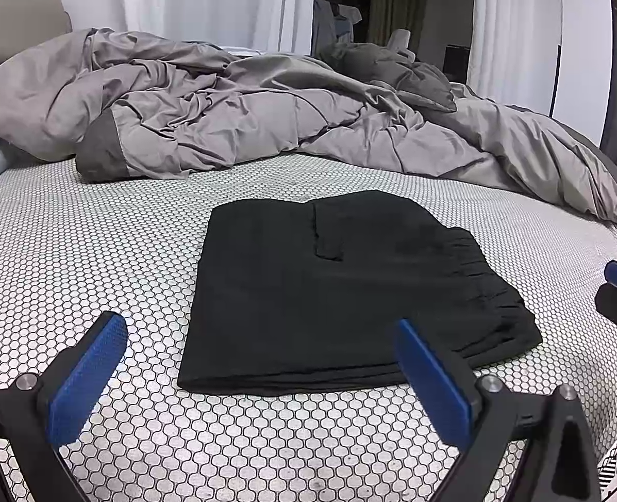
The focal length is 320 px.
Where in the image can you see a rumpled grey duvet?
(257, 115)

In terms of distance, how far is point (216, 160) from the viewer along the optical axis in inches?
25.98

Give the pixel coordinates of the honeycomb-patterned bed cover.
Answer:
(62, 260)

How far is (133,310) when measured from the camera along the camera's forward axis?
0.292 metres

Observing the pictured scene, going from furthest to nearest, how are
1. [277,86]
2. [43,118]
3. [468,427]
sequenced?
[277,86], [43,118], [468,427]

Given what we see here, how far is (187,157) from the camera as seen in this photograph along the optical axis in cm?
62.3

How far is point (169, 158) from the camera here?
0.596 metres

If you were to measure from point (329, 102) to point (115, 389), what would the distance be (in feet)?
2.755

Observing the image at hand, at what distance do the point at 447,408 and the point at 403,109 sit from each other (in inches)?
35.78

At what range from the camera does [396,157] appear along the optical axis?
759mm

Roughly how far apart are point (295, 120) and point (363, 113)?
21.4cm

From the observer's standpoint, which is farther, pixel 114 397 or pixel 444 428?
pixel 114 397

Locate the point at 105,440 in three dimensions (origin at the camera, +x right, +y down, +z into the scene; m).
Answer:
(-0.144, 0.147, 0.172)

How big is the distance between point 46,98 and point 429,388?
2.984ft

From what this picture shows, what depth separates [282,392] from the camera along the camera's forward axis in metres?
0.247

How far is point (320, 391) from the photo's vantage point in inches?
9.98

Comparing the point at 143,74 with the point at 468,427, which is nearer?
the point at 468,427

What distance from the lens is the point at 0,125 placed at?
0.428m

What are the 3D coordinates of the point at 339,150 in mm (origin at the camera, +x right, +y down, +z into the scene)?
(81, -248, 768)
